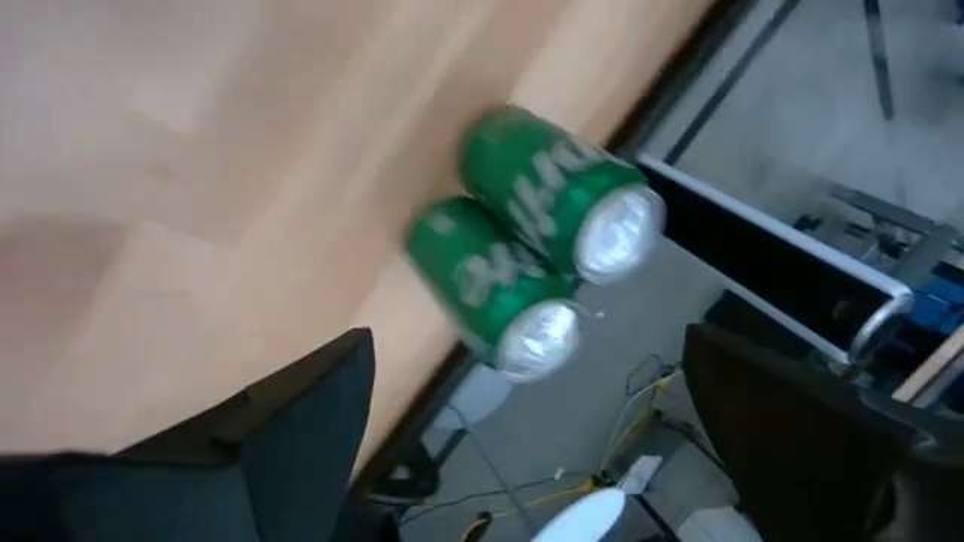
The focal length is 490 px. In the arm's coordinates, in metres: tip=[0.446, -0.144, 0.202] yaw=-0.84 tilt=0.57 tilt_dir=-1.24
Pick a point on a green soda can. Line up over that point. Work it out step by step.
Green soda can: at (503, 295)
Spot straight below the gripper: (300, 120)
Gap right in the image ~ 0.064 m
Gap up in the image ~ -0.072 m
Image right, in the arm's axes = (cos(yaw), sin(yaw)) = (cos(-0.84), sin(-0.84)) = (0.667, -0.745)
Image up, in the arm's axes = (-sin(yaw), cos(yaw)) = (0.745, 0.667)
Move = gap right * image right + gap up * image up = 0.064 * (0.667, -0.745) + (-0.072) * (0.745, 0.667) = (-0.011, -0.096) m
Goal = tip + move = (0.446, -0.144) + (-0.011, -0.096) = (0.435, -0.240) m
Length of the move = sqrt((-0.011)**2 + (-0.096)**2) = 0.097 m
Lined up already (within 0.02 m)? 0.097 >= 0.02, so no
